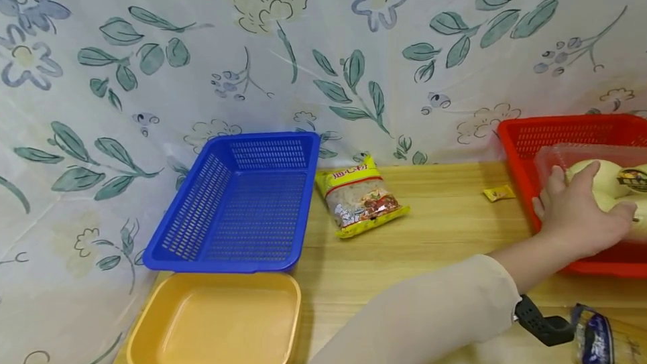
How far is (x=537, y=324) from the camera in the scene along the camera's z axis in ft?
1.059

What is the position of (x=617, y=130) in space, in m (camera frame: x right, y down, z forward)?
(0.573, -0.110, 0.579)

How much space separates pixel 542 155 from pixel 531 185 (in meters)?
0.057

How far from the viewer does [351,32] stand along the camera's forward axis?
1.581ft

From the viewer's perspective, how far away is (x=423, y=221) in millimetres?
607

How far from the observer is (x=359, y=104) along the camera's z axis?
0.600m

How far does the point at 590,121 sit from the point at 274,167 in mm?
672

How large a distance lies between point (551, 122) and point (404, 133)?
0.951ft

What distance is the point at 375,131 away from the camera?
65.4 cm

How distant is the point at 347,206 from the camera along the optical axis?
0.615 meters

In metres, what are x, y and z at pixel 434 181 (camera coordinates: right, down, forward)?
(0.237, -0.002, 0.664)

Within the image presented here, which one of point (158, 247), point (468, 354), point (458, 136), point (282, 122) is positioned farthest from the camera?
point (282, 122)

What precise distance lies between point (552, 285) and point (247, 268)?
18.67 inches

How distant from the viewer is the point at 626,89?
529mm

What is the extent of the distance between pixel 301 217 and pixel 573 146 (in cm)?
44.2

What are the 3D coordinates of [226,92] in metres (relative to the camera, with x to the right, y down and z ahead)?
(-0.191, -0.197, 0.620)

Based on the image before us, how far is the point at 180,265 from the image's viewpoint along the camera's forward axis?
0.538 meters

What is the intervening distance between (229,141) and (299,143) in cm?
16.7

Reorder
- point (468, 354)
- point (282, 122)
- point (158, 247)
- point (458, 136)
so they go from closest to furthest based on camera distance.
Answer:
point (468, 354) → point (158, 247) → point (458, 136) → point (282, 122)

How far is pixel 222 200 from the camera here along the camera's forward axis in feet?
2.378

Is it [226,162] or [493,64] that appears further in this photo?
[226,162]

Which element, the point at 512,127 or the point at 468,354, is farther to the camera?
the point at 512,127

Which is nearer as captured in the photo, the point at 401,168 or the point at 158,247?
the point at 158,247
